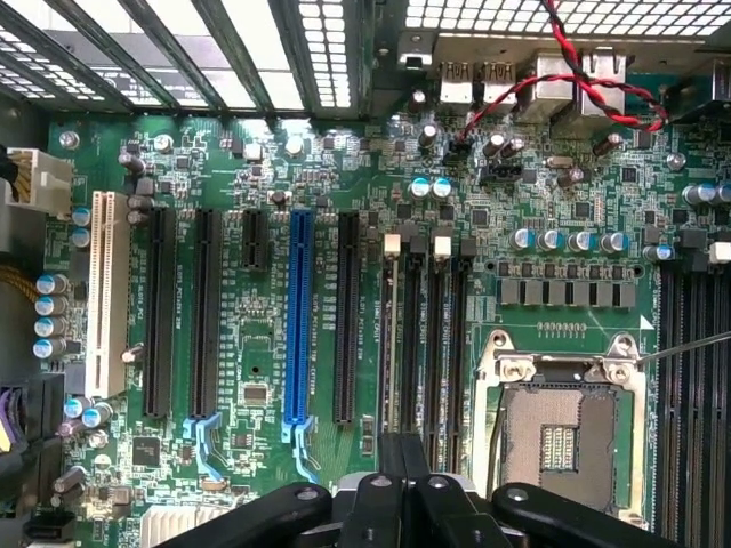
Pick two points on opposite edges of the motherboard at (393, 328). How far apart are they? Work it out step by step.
Actual size ~ 27.2 cm
Edge pixels: (39, 332), (660, 326)
Size in pixels = sqrt((660 - 39)**2 + (332 - 326)**2) = 621 px
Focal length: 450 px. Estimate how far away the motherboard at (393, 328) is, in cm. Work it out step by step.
Depth = focal length * actual size / size in pixels = 450 * 27.2 / 621 = 19.7 cm
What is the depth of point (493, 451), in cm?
19.7
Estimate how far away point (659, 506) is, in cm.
19.9
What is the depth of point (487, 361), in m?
0.199
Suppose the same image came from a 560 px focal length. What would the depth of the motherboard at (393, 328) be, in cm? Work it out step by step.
Depth = focal length * actual size / size in pixels = 560 * 27.2 / 621 = 24.5 cm
